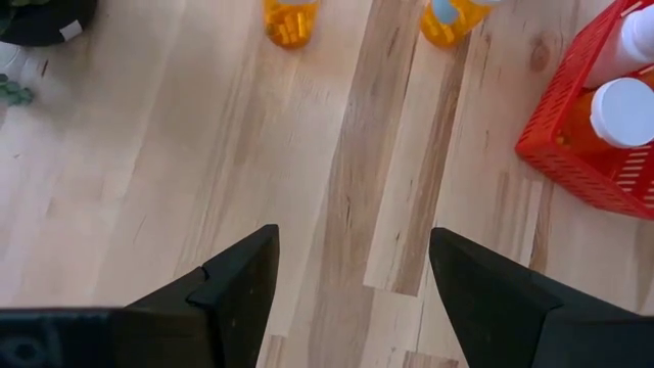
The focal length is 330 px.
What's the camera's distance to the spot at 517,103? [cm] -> 27.6 cm
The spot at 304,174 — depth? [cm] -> 24.5 cm
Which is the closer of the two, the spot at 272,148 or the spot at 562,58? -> the spot at 272,148
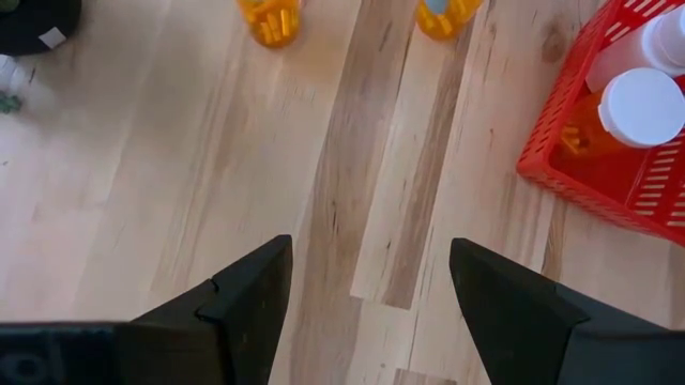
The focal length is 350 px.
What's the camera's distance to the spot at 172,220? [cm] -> 23.7 cm
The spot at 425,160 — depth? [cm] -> 25.2 cm
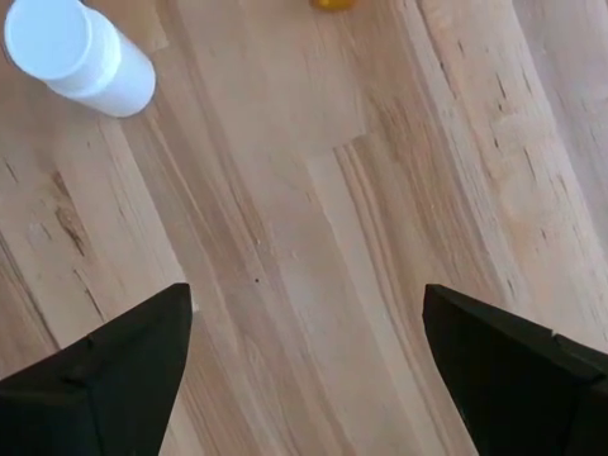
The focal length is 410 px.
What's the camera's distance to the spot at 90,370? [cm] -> 6.0 cm
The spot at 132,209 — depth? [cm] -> 22.9 cm
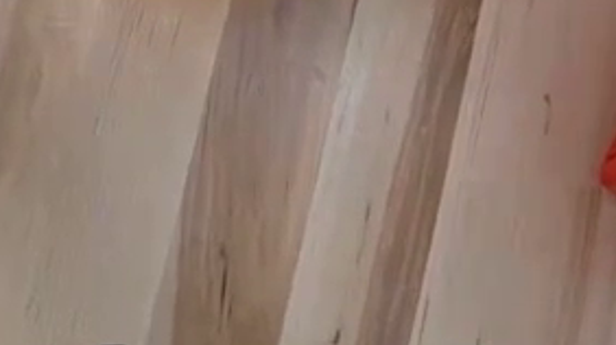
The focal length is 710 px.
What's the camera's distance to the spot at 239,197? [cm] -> 24.4 cm
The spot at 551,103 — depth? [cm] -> 26.7 cm
